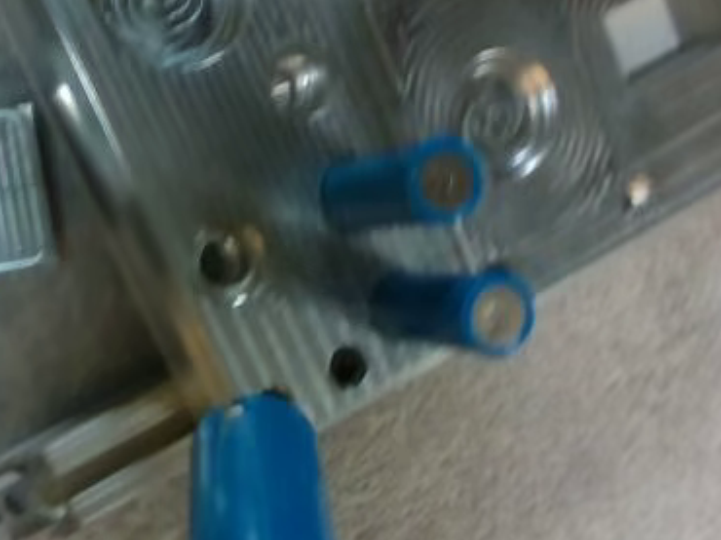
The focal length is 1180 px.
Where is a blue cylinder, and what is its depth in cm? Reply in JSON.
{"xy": [433, 182], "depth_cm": 24.7}
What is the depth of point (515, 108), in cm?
30.4
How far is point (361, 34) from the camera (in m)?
0.29
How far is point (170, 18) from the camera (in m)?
0.28
